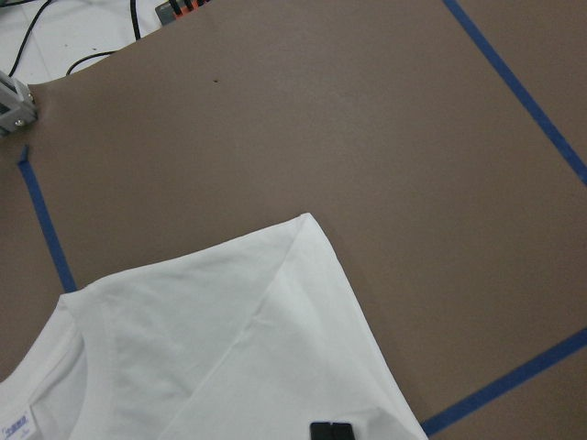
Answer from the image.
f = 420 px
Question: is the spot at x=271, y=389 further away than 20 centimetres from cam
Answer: Yes.

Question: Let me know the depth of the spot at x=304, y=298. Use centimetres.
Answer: Approx. 32.2 centimetres.

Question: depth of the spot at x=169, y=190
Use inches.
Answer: Approx. 14.1 inches.

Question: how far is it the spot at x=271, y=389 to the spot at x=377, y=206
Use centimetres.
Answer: Approx. 15.9 centimetres.

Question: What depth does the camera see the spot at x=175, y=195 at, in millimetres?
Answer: Approx. 357 millimetres.

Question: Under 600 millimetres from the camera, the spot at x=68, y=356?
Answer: Yes.

